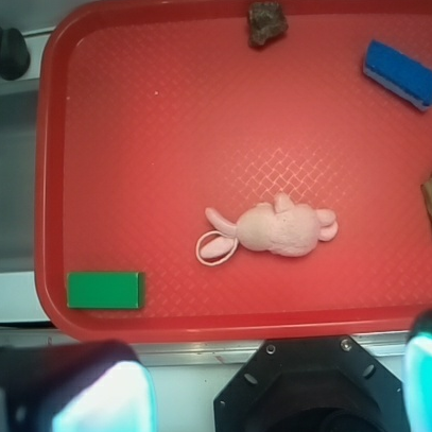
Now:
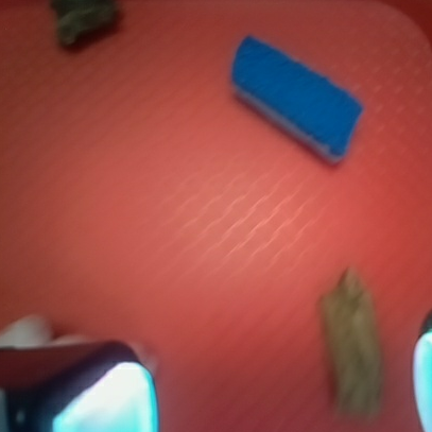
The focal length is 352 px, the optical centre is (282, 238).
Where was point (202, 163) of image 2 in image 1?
[349, 114]
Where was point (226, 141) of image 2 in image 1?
[361, 101]
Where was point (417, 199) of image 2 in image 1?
out of view
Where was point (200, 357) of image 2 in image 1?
[360, 219]
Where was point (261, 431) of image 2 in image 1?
[396, 257]
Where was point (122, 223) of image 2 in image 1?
[309, 148]
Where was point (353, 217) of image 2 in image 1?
out of view
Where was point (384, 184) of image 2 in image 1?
out of view
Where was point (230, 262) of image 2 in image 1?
[371, 167]
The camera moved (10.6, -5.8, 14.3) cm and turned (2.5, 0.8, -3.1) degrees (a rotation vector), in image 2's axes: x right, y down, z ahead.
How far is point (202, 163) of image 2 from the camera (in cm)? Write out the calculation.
In image 1: (349, 114)
Lens distortion: small
Corrected for the turn = (349, 114) rotated by (-2.5, -0.8, 3.1) degrees = (349, 135)
Disparity in x = 349 - 202 = 147 px
Pixels from centre = 349 - 282 = 67 px
Depth = (focal length * move right - pixels from centre * move ahead) / disparity = (352 * 10.6 - 67 * 14.3) / 147 = (3731.2 - 958.1) / 147 = 2773.1 / 147 = 18.9 cm
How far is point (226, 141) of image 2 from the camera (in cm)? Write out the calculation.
In image 1: (361, 101)
Lens distortion: small
Corrected for the turn = (361, 101) rotated by (-2.5, -0.8, 3.1) degrees = (361, 123)
Disparity in x = 361 - 226 = 135 px
Pixels from centre = 361 - 282 = 79 px
Depth = (focal length * move right - pixels from centre * move ahead) / disparity = (352 * 10.6 - 79 * 14.3) / 135 = (3731.2 - 1129.7) / 135 = 2601.5 / 135 = 19.3 cm
